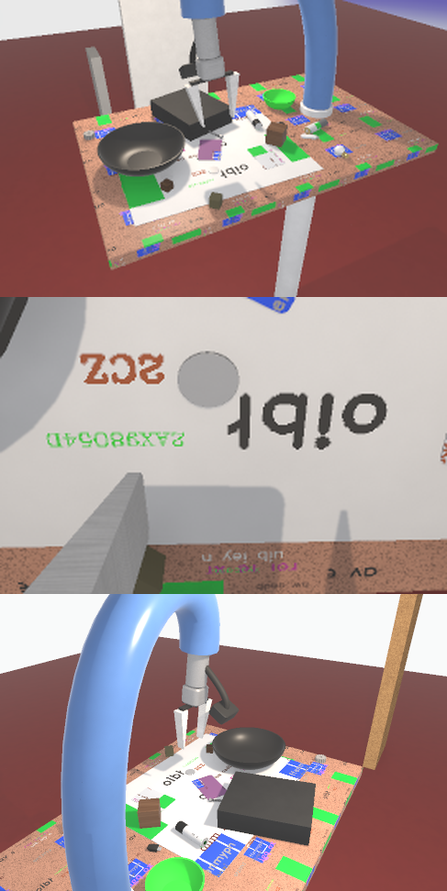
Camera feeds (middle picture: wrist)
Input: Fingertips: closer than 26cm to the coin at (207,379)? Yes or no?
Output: Yes
